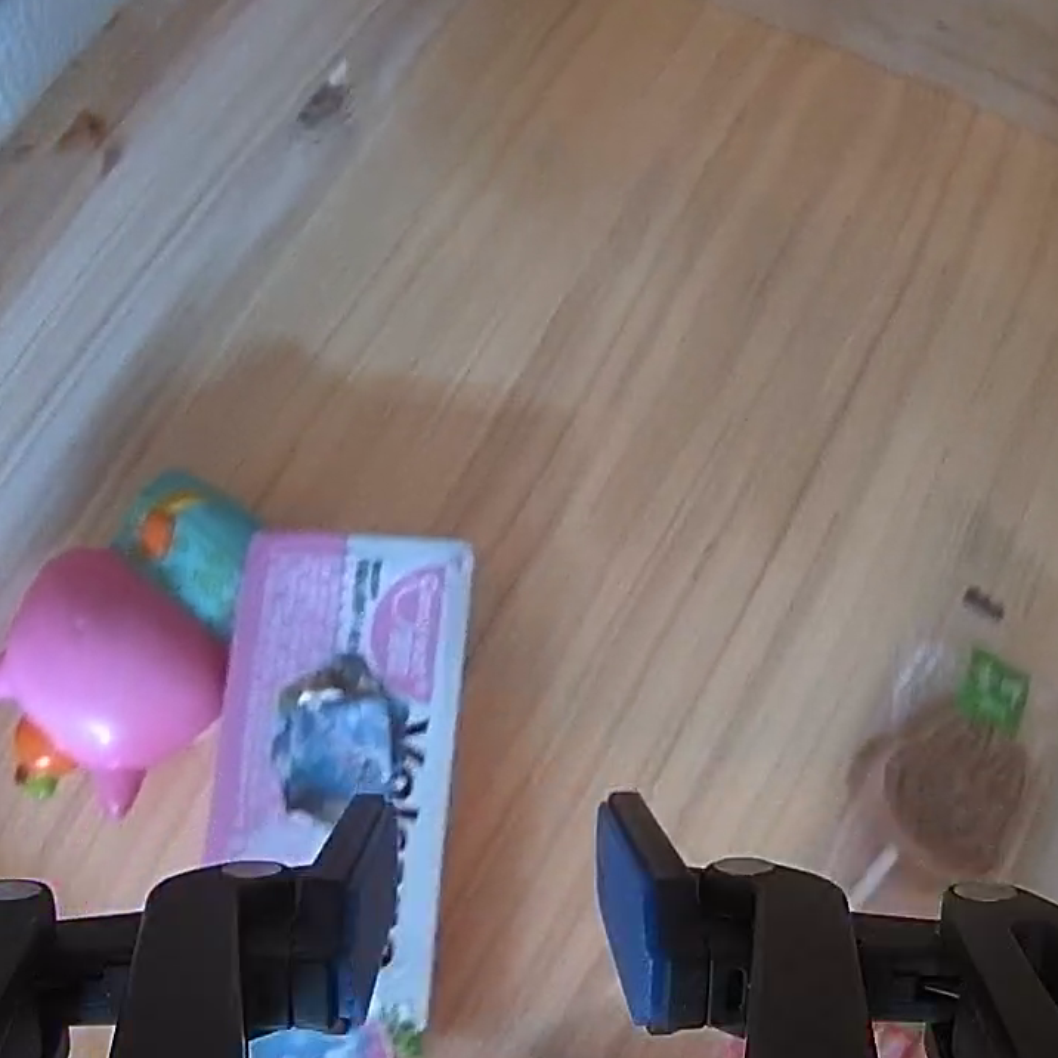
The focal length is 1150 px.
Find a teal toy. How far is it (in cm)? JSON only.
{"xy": [191, 540], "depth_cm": 21.5}
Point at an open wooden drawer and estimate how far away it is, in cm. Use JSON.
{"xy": [783, 287], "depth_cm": 23.6}
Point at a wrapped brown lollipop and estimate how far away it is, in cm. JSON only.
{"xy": [947, 783], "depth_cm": 19.9}
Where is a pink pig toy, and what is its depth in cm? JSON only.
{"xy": [95, 680], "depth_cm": 20.4}
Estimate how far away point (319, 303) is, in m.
0.249
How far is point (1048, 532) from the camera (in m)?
0.211
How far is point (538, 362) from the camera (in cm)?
23.8
